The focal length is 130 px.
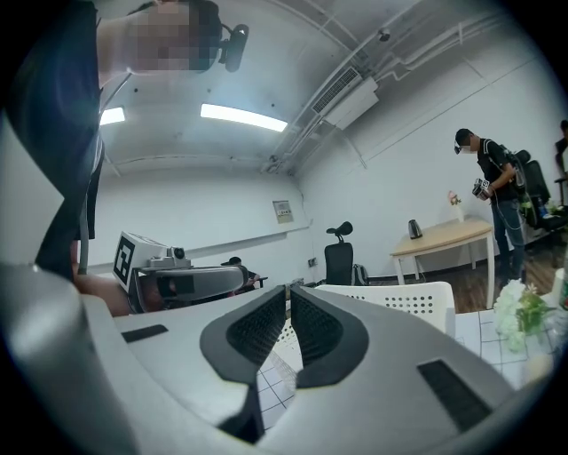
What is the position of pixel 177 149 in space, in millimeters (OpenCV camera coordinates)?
(-2052, -1387, 1902)

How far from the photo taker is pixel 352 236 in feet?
8.457

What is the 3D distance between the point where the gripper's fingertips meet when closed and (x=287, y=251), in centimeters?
303.5

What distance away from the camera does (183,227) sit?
2.047 meters

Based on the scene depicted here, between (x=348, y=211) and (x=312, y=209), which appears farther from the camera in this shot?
(x=312, y=209)

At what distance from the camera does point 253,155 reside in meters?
2.812

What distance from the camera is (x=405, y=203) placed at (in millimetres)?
1703

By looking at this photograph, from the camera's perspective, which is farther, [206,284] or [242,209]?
[242,209]

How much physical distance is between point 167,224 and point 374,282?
3.995 m

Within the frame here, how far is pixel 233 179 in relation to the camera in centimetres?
281.2

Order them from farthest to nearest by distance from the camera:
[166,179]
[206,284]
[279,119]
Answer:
1. [166,179]
2. [279,119]
3. [206,284]

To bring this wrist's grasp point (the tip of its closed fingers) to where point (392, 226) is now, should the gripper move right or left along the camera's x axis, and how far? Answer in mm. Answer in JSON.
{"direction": "right", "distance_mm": 1790}

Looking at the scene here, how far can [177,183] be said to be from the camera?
214.8 cm

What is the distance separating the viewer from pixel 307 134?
8.091 ft

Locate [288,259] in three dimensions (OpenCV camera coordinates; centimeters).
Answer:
(5.1, 81.5, 303.4)

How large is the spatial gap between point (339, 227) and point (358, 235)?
144.0 cm

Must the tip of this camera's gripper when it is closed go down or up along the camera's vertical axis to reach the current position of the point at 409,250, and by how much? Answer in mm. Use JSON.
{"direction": "down", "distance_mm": 202}

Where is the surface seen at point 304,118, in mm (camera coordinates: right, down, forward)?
(366, -2120, 2285)

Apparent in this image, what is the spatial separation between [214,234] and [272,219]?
1.292m

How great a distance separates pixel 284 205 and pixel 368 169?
205.3 cm

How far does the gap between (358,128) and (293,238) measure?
109.03 inches

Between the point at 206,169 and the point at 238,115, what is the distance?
1.545 meters

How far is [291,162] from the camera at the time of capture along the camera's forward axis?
3.352 meters

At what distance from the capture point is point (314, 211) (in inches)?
132.65

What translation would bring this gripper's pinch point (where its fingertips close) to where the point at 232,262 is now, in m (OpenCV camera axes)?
(-0.877, 0.585, 1.965)

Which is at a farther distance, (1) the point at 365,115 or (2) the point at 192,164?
(2) the point at 192,164

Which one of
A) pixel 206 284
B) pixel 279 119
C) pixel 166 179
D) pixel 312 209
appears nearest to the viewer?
pixel 206 284
